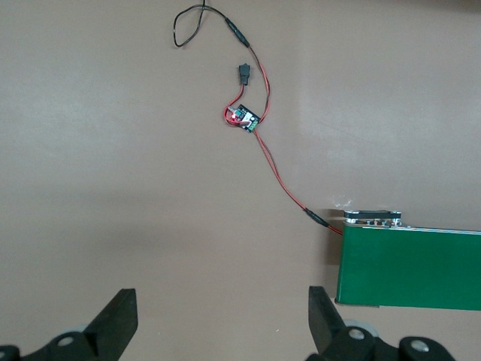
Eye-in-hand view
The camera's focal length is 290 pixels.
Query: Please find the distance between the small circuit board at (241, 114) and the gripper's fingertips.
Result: 0.449 metres
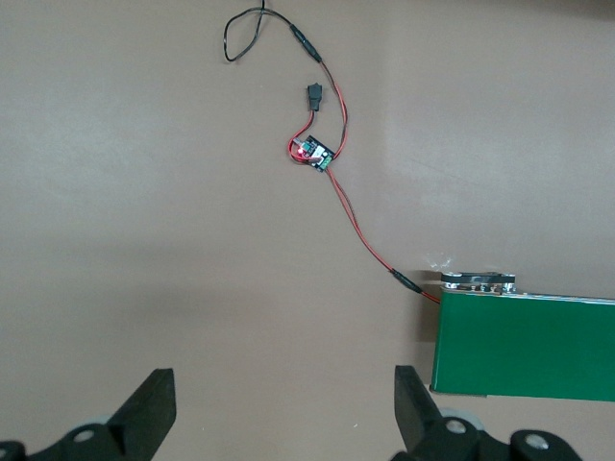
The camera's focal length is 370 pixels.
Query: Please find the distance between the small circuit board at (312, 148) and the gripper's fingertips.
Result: 0.446 metres
